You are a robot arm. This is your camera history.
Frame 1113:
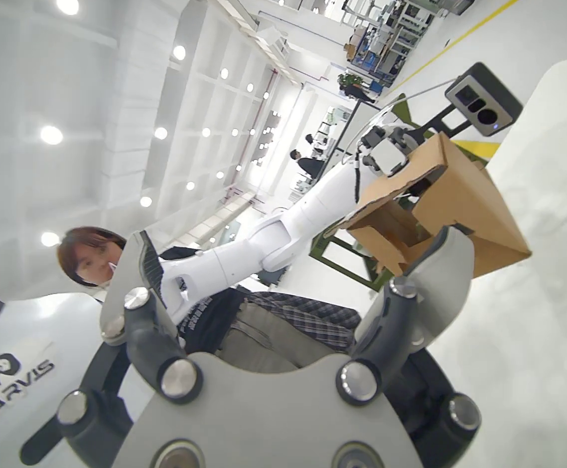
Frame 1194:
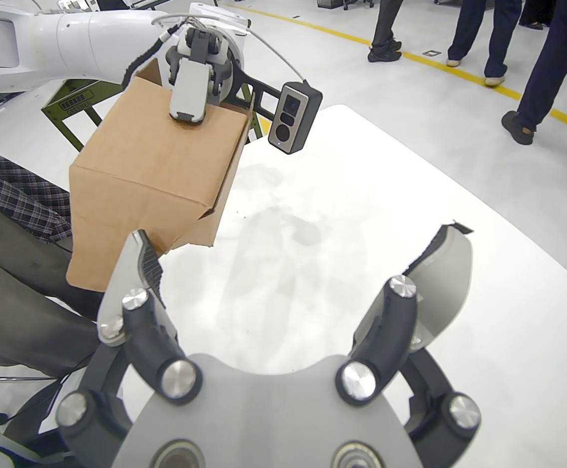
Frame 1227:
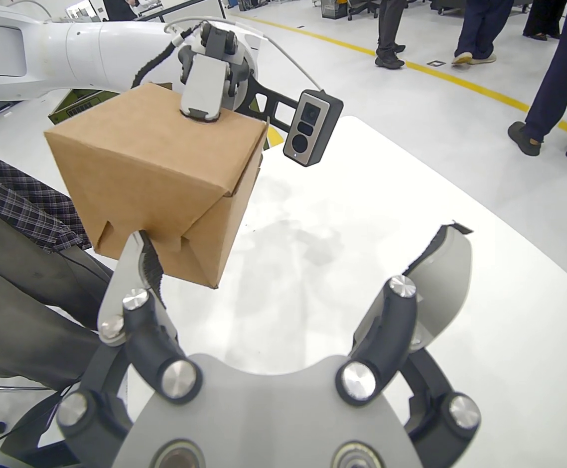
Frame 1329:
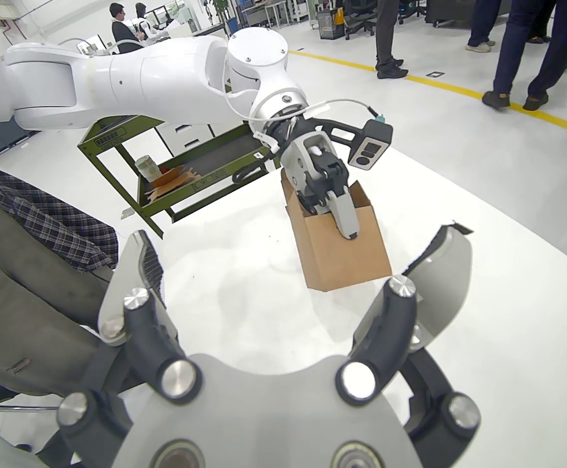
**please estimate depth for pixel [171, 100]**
~0.29 m

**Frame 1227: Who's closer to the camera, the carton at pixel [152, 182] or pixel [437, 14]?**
the carton at pixel [152, 182]

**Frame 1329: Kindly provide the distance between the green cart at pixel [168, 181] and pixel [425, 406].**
~1.11 m

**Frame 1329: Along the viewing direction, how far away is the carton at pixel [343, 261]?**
~0.26 m

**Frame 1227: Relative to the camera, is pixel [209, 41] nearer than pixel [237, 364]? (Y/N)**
Y

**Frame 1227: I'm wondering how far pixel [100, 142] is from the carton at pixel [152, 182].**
~0.03 m

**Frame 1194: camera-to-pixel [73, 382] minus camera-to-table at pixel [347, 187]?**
~0.16 m

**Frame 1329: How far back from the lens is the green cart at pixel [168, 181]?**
~1.00 m

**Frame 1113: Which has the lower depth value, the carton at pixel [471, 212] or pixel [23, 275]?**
the carton at pixel [471, 212]

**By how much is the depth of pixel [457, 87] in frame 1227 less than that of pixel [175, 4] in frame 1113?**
1.88 m

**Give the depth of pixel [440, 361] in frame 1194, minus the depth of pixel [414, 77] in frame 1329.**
-1.58 m

